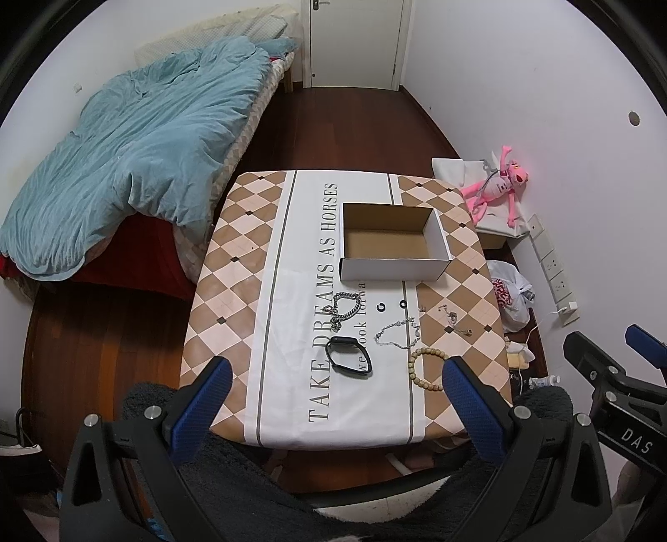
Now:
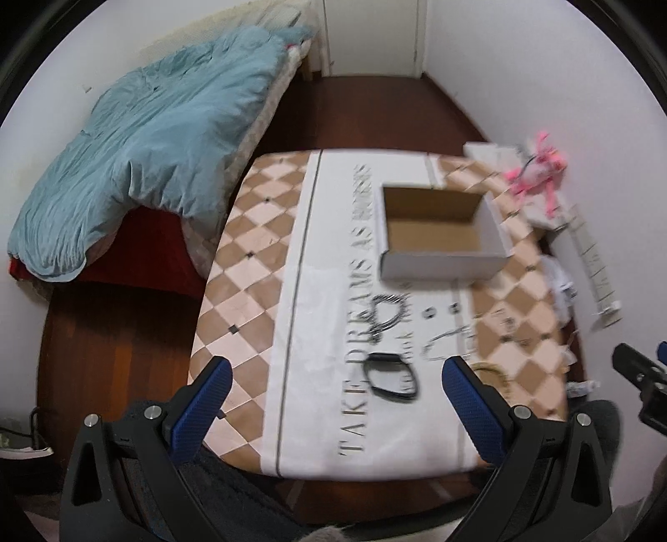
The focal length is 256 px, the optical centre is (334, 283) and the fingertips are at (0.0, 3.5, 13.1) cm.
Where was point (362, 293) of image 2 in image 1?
[326, 291]
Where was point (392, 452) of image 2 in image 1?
[353, 420]
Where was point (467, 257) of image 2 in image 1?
[414, 262]
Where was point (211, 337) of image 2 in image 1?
[203, 327]
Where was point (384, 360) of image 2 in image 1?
[343, 343]
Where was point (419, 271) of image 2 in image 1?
[372, 274]
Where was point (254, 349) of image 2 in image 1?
[238, 336]
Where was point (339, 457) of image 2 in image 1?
[309, 423]
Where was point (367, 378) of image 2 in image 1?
[330, 358]
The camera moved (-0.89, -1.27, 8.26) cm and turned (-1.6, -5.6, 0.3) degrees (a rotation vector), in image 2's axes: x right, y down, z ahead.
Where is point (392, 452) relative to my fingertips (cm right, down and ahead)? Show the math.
In image 1: (353, 420)
Lens distortion: too large to triangulate
Estimated depth ≈ 25.1 cm
Right of the camera ≈ 6.9 cm
Down from the camera ≈ 20.2 cm
Offset = (right, down, depth) - fingertips = (6.9, 20.2, 25.1) - (0.0, 3.5, 13.1) = (6.9, 16.7, 12.0) cm
Between the fingers? no
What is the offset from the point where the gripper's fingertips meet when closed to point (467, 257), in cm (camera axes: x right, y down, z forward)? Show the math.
In image 1: (414, 262)
Lens distortion: too large to triangulate
Estimated depth ≈ 29.2 cm
Right of the camera ≈ 16.9 cm
Down from the camera ≈ -3.2 cm
Offset = (right, down, depth) - fingertips = (16.9, -3.2, 29.2) - (0.0, 3.5, 13.1) = (16.9, -6.7, 16.1) cm
Between the fingers? no
